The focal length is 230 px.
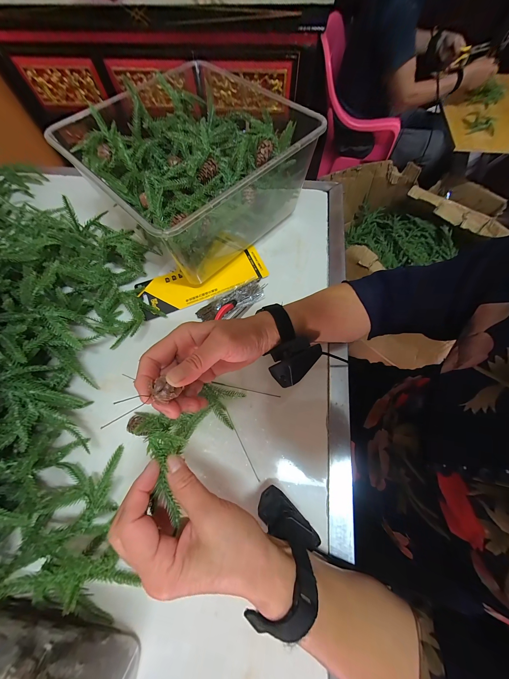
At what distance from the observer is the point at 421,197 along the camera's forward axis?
885mm

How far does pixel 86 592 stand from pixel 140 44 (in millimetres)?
1104

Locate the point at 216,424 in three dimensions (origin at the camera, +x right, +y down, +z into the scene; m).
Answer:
(-0.051, 0.115, 0.312)

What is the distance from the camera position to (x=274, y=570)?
176 millimetres

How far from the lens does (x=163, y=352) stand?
0.693ft

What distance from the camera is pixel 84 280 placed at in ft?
1.114

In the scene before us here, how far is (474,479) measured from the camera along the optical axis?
0.726 ft

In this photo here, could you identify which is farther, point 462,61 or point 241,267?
point 462,61

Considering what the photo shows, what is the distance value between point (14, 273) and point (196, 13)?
29.06 inches

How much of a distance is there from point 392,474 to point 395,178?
1122mm

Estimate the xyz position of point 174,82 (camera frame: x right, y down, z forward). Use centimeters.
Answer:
(-23.3, -74.8, 67.0)

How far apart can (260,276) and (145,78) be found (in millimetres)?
774

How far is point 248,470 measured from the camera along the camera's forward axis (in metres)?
0.293

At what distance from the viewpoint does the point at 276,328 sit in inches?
10.24

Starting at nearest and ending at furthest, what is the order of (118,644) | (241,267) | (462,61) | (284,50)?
(118,644) < (241,267) < (284,50) < (462,61)

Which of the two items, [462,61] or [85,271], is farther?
[462,61]

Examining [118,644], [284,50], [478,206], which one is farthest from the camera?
[478,206]

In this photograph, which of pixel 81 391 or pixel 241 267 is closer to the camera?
pixel 81 391

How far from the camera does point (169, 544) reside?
0.165 metres

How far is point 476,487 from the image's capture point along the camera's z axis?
0.216 m

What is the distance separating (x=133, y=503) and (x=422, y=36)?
1.662 metres

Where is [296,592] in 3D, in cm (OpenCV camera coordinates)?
(3.3, 19.7, 18.0)

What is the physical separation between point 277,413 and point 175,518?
0.169m
